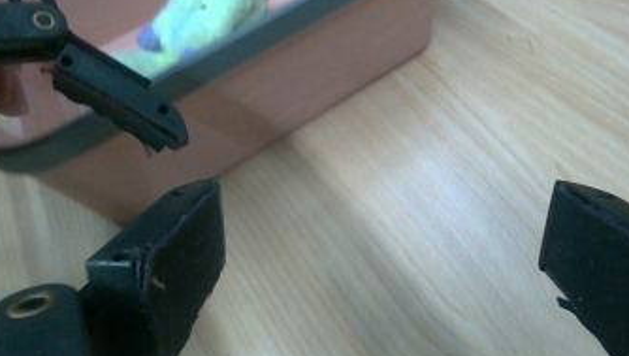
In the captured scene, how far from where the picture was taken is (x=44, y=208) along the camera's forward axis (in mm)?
266

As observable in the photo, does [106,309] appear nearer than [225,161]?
Yes

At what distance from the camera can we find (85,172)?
197 millimetres

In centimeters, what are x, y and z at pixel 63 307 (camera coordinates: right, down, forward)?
(-3.6, 1.9, 6.1)

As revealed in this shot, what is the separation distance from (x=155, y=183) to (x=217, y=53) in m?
0.08

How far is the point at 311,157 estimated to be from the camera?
25.0cm

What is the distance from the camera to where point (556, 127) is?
0.23 meters

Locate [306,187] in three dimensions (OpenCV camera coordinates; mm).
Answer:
(-4, 6, 240)

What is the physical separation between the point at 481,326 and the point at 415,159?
9.7cm

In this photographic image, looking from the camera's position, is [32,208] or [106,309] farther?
[32,208]

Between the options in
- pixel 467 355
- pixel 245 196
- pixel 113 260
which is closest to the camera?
pixel 113 260

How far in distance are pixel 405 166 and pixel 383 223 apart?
0.04 m

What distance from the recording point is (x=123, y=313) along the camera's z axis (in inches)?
2.54

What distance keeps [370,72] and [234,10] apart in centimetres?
9.1

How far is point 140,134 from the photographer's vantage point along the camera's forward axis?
133 mm

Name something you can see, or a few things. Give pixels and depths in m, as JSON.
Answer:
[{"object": "green glove", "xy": [208, 10], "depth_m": 0.257}, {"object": "bin", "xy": [321, 63], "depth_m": 0.227}]

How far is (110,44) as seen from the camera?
0.34 metres

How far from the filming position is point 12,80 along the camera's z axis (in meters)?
0.14
